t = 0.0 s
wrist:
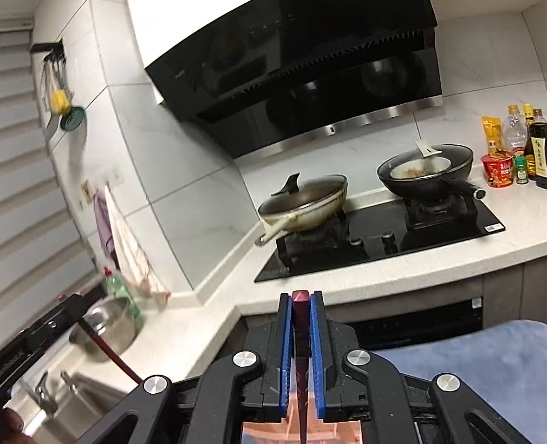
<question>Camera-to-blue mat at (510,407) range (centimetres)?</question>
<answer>Approx. 24.8 centimeters.</answer>
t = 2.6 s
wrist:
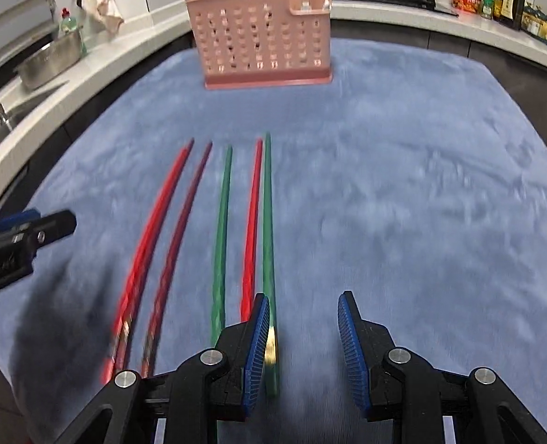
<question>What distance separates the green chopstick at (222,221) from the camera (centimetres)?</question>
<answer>Approx. 22.4 centimeters.</answer>
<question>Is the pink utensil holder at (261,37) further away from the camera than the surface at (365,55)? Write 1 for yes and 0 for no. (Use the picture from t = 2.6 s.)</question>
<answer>0</answer>
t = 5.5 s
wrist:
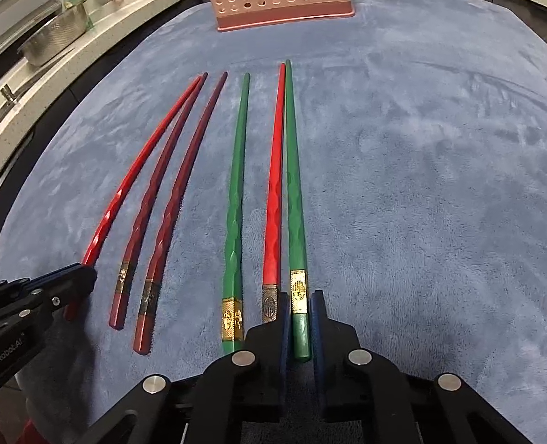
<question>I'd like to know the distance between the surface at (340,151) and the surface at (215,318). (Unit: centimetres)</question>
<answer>Approx. 11.5 centimeters.</answer>
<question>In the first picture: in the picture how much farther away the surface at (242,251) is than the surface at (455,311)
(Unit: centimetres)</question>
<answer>Approx. 53.6 centimeters.</answer>
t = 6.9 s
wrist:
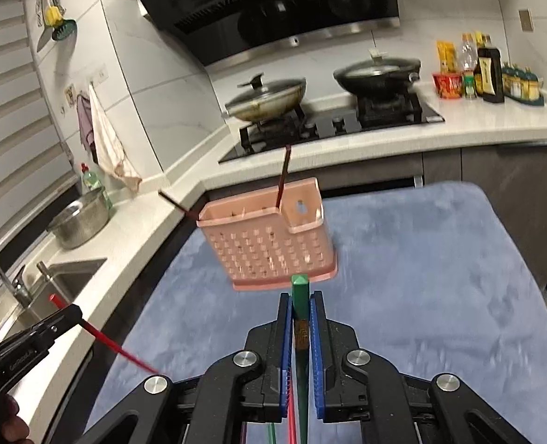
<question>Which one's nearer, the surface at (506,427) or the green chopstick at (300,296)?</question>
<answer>The surface at (506,427).</answer>
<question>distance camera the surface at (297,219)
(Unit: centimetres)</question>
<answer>Approx. 45.9 centimeters.</answer>
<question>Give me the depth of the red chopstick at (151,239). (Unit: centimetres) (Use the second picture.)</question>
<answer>Approx. 22.4 centimeters.</answer>
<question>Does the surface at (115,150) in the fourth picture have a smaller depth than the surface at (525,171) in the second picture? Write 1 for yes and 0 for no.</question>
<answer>0</answer>
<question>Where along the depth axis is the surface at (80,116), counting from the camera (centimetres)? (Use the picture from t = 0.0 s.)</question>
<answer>Approx. 75.5 centimeters.</answer>
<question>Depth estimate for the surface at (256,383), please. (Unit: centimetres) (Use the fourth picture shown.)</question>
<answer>Approx. 6.9 centimeters.</answer>
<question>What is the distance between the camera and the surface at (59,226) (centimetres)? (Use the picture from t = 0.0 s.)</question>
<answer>Approx. 91.1 centimeters.</answer>
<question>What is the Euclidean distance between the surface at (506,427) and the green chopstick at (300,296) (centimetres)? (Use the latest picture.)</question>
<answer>Approx. 8.6 centimeters.</answer>
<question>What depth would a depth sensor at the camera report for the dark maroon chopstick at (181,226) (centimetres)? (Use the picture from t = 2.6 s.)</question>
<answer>Approx. 22.7 centimeters.</answer>
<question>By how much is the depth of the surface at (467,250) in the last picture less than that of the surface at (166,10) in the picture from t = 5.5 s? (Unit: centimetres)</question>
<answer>15.2 centimeters.</answer>
